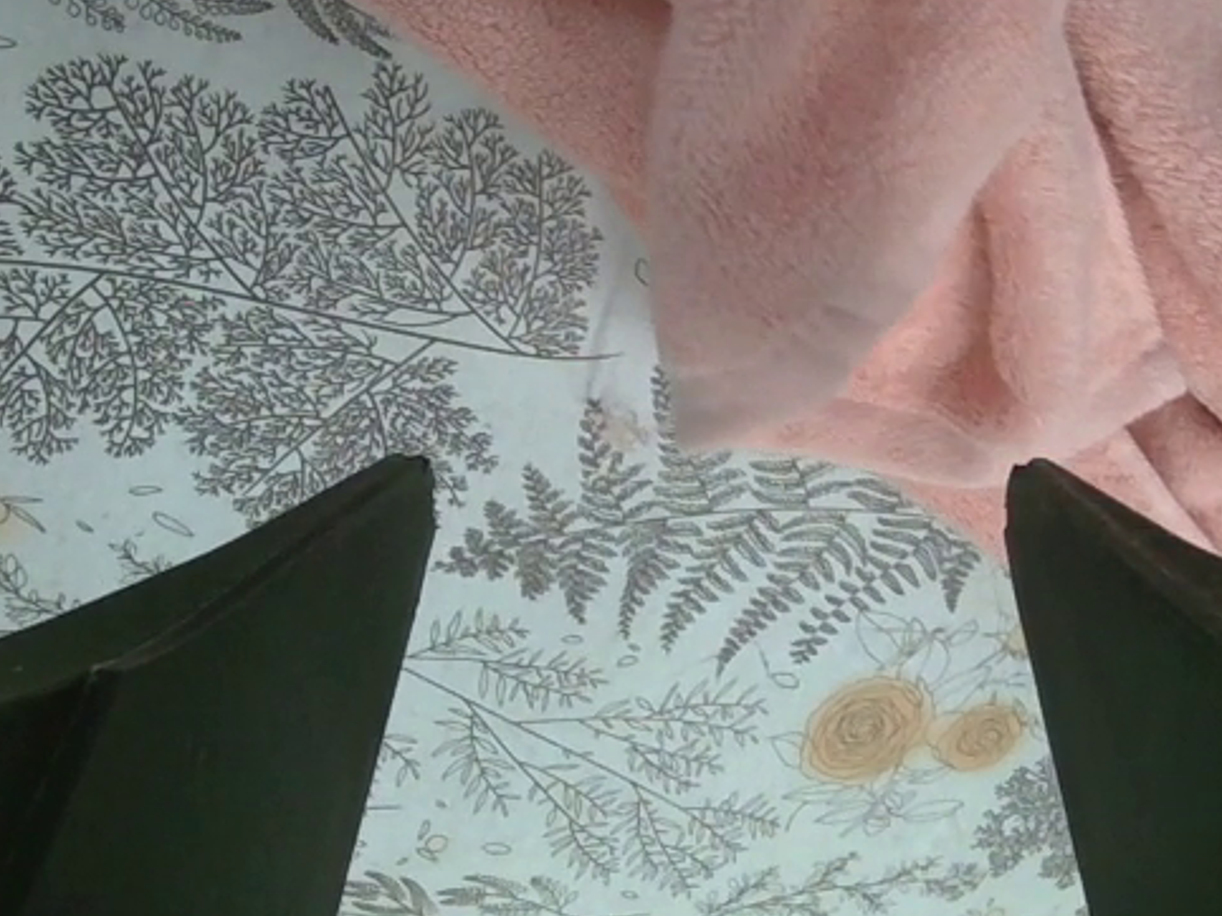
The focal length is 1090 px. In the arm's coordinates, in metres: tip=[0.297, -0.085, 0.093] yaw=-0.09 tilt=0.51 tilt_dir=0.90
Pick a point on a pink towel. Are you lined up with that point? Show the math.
Pink towel: pixel (1182, 125)
Going straight down, the gripper lands at: (668, 386)
Gap right in the image ~ 0.101 m
Gap up in the image ~ 0.031 m
Image right, in the arm's axes = (cos(yaw), sin(yaw)) = (cos(-0.09), sin(-0.09)) = (0.996, -0.090)
Image up, in the arm's axes = (-sin(yaw), cos(yaw)) = (0.090, 0.996)
Move = gap right * image right + gap up * image up = 0.101 * (0.996, -0.090) + 0.031 * (0.090, 0.996) = (0.103, 0.022) m
Target = tip + move = (0.297, -0.085) + (0.103, 0.022) = (0.400, -0.063) m
Length of the move = sqrt(0.103**2 + 0.022**2) = 0.105 m
Lined up (within 0.02 m)? 0.105 >= 0.02, so no
